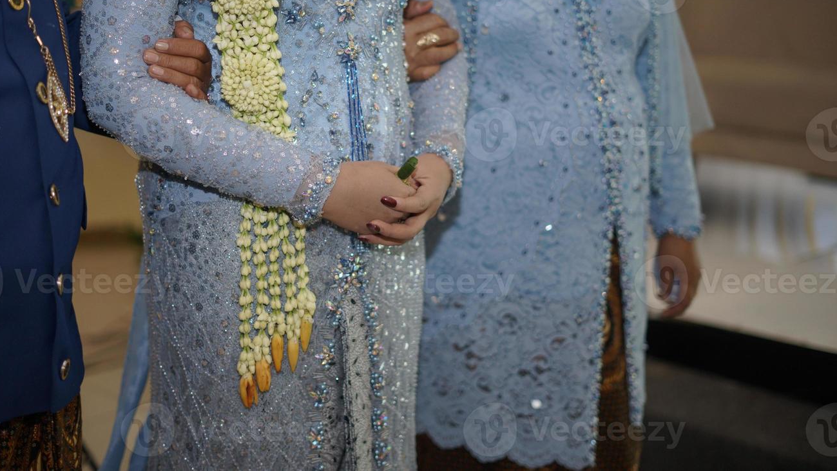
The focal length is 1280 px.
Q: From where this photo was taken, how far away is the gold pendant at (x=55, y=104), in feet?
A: The distance between the lens and the gold pendant at (x=55, y=104) is 4.4 feet.
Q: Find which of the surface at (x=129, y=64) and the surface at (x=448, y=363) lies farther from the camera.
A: Ranking the surface at (x=129, y=64) and the surface at (x=448, y=363) by depth, the farther comes out as the surface at (x=448, y=363).
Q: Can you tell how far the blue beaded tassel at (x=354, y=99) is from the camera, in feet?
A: The depth of the blue beaded tassel at (x=354, y=99) is 4.9 feet.
